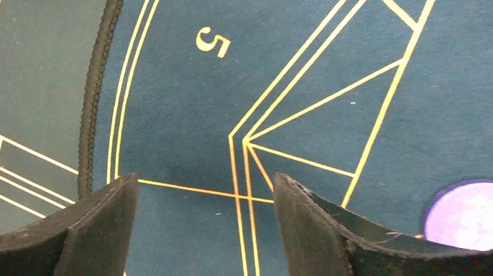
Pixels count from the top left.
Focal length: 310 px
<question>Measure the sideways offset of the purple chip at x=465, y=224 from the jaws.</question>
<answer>0.133 metres to the right, roughly.</answer>
